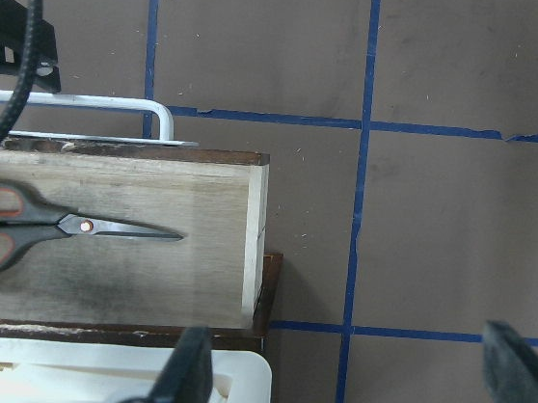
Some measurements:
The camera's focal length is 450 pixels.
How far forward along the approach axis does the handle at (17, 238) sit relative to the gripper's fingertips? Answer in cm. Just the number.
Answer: 16.3
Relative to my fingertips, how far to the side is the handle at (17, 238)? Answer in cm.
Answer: left by 22.7
